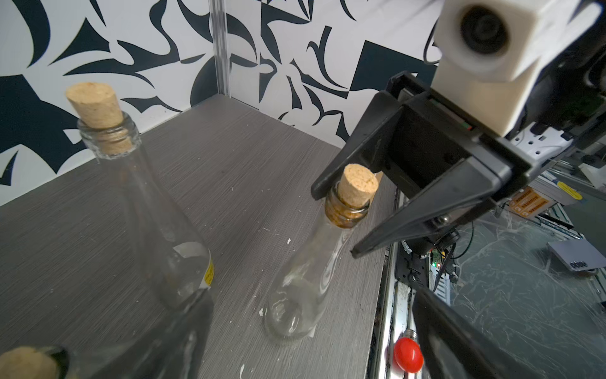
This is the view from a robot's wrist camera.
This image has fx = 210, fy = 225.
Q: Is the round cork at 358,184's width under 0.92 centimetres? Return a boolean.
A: false
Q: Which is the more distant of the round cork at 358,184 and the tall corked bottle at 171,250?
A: the tall corked bottle
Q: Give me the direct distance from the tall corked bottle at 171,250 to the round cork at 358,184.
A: 20.7 centimetres
